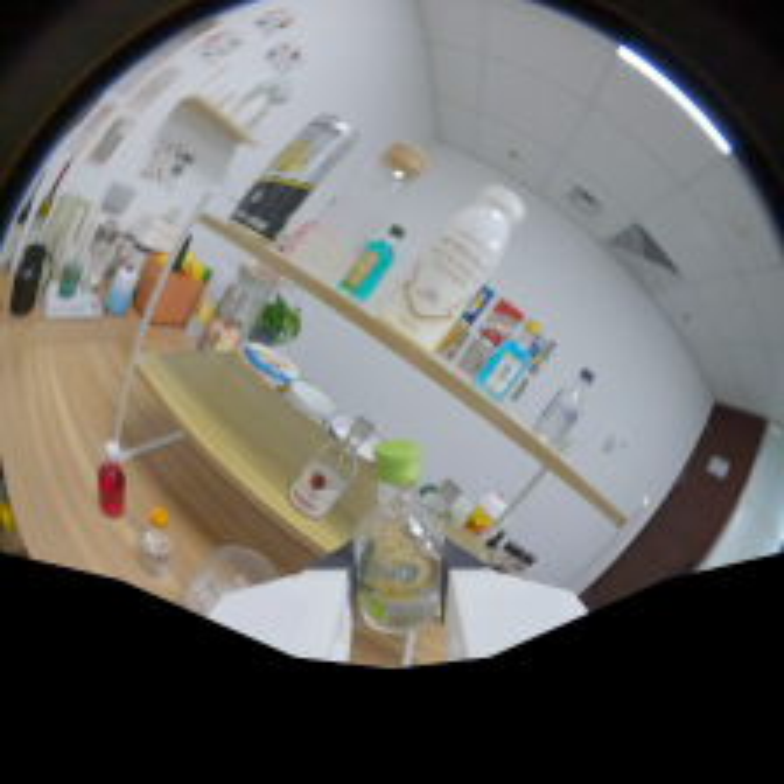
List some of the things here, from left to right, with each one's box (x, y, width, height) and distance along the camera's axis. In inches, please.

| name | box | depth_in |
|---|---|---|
| brown box | [133, 259, 73, 67] | 24.0 |
| small bottle with orange cap | [140, 508, 32, 70] | 7.3 |
| clear glass cup | [186, 546, 90, 70] | 7.8 |
| clear glass bottle | [200, 284, 45, 66] | 26.3 |
| black and silver can | [231, 116, 126, 122] | 7.8 |
| green potted plant | [252, 294, 49, 52] | 54.4 |
| clear glass bottle | [287, 144, 140, 143] | 8.4 |
| clear glass bottle | [290, 416, 84, 102] | 9.1 |
| blue bottle | [340, 224, 66, 80] | 12.4 |
| white bottle | [382, 186, 143, 164] | 7.7 |
| blue bottle | [476, 318, 63, 84] | 11.8 |
| clear glass bottle | [532, 368, 63, 80] | 11.5 |

